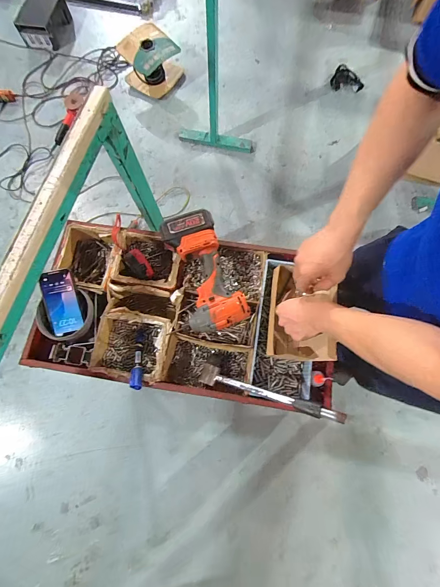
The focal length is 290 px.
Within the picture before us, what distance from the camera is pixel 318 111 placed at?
1572 mm

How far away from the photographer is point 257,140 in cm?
153.7

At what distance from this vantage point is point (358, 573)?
107.1 centimetres

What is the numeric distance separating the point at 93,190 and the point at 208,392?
1300mm

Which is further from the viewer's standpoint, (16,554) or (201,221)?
(16,554)

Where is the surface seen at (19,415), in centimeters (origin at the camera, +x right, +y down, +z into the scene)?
(-84.6, 51.5, 121.7)

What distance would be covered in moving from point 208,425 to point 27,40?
7.983ft

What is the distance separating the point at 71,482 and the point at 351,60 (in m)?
2.504

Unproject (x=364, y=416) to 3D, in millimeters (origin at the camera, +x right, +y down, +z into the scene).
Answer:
(596, 506, 1185)

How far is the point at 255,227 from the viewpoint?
4.693 ft

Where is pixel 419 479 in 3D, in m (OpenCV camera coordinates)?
(0.781, 0.730, 1.129)

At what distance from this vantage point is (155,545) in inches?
42.77

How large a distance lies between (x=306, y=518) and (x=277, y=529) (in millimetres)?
117

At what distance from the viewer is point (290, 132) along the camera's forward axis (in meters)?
1.552

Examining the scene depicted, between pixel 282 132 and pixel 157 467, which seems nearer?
pixel 157 467

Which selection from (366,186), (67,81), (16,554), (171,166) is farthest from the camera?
(67,81)

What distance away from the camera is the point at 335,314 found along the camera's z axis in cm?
47.8

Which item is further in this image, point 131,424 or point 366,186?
point 131,424

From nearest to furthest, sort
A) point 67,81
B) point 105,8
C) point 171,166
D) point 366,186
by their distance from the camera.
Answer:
point 366,186
point 171,166
point 67,81
point 105,8

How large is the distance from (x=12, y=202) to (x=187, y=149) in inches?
36.87

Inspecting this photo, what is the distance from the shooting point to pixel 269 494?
1133mm

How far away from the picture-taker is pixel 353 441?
1165 mm

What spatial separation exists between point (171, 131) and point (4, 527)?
192.7cm
